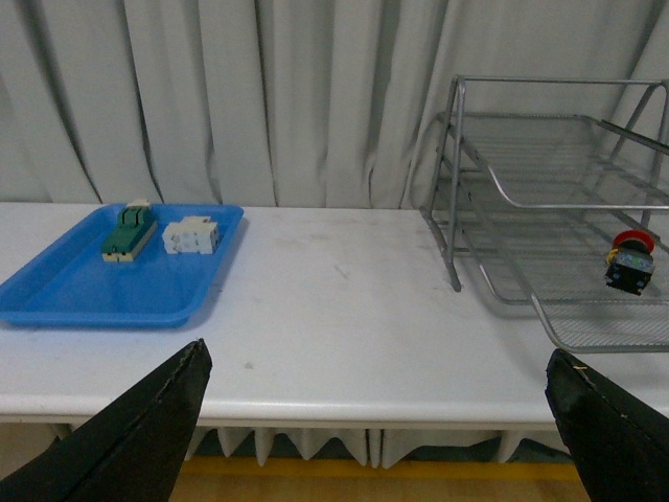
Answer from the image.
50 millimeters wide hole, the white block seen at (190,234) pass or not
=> Nope.
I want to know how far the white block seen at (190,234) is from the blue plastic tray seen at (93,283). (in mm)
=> The white block seen at (190,234) and the blue plastic tray seen at (93,283) are 151 millimeters apart.
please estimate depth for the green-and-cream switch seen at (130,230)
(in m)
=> Along the camera's viewing axis, the green-and-cream switch seen at (130,230) is 0.662 meters out.
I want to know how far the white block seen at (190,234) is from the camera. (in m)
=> Measured from the camera, the white block seen at (190,234) is 0.645 meters away.
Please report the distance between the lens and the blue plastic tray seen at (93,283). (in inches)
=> Looking through the camera, the blue plastic tray seen at (93,283) is about 23.2 inches away.
